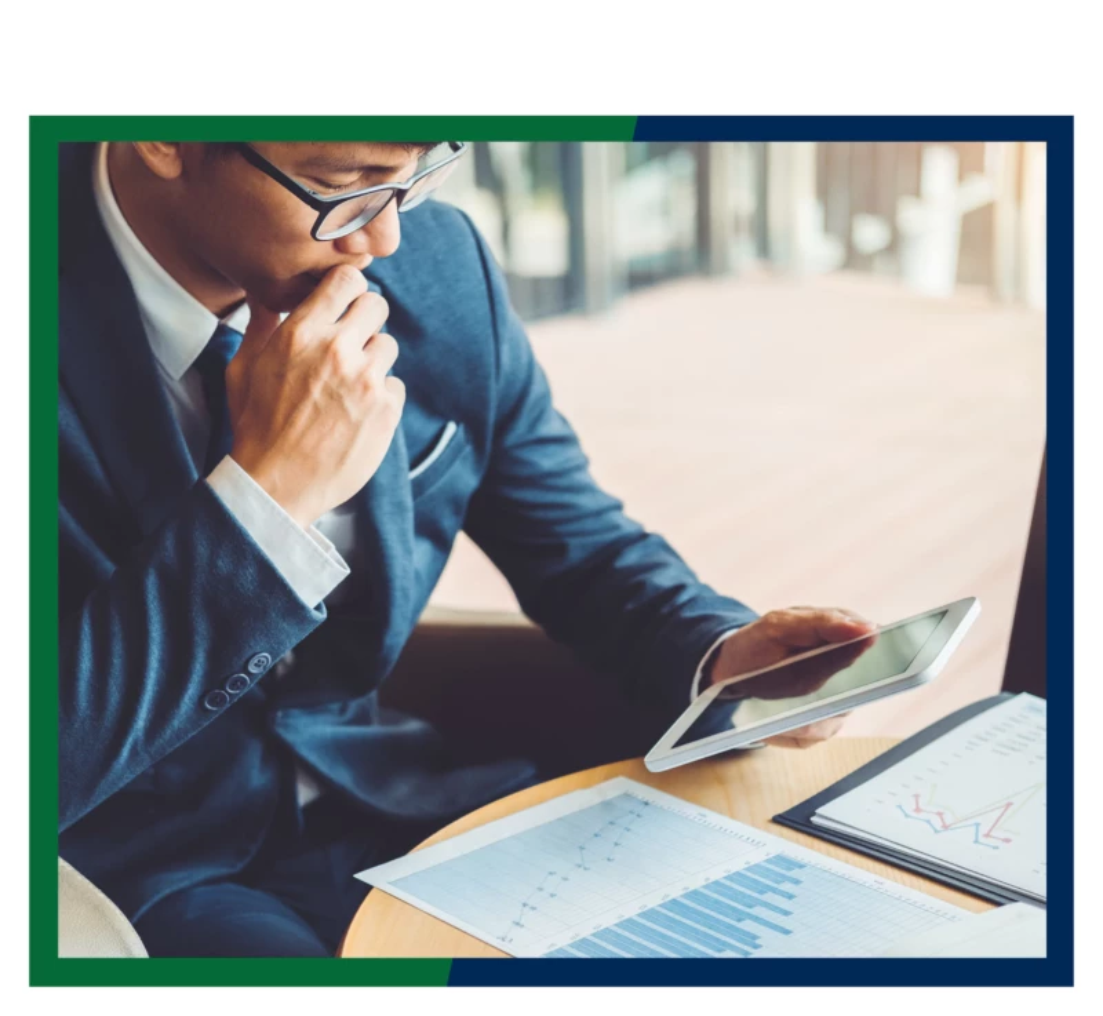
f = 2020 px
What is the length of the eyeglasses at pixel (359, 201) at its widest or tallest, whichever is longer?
4.6 inches end to end.
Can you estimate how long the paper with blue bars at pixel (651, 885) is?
It measures roughly 13.5 inches.
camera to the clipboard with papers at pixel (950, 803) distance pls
I'd estimate 47.0 inches.
